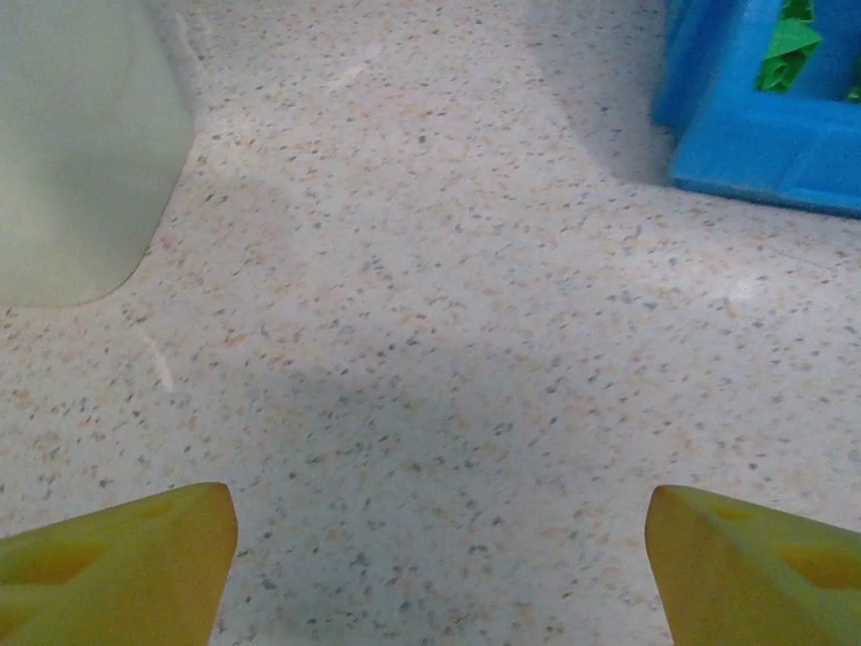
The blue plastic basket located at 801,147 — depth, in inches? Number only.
7.2

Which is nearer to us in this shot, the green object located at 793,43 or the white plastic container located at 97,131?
white plastic container

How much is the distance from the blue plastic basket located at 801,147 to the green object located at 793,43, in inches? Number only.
3.5

